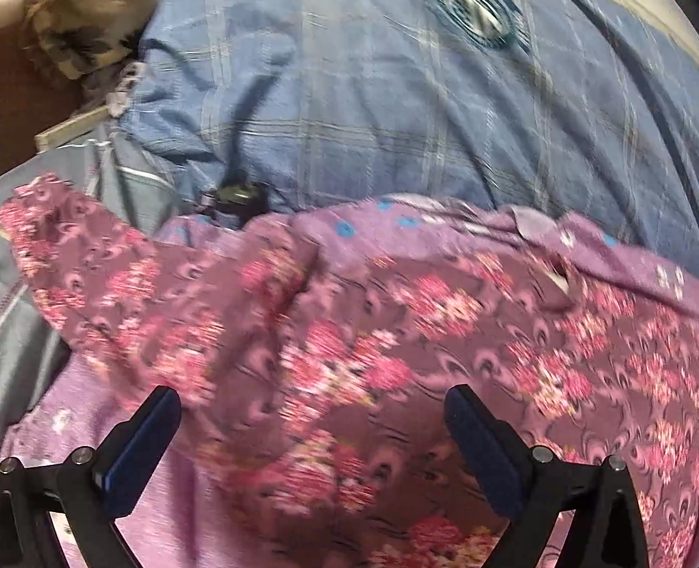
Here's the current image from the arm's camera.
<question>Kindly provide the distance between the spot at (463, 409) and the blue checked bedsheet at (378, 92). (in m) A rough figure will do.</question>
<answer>0.33 meters</answer>
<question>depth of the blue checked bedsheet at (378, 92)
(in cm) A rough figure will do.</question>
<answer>30 centimeters</answer>
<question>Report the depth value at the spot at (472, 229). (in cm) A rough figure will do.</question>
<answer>30 centimeters</answer>
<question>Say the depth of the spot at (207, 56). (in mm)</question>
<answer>313 millimeters</answer>
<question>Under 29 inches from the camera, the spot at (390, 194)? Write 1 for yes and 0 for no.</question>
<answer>1</answer>
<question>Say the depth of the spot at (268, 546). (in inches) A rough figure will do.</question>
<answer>4 inches</answer>
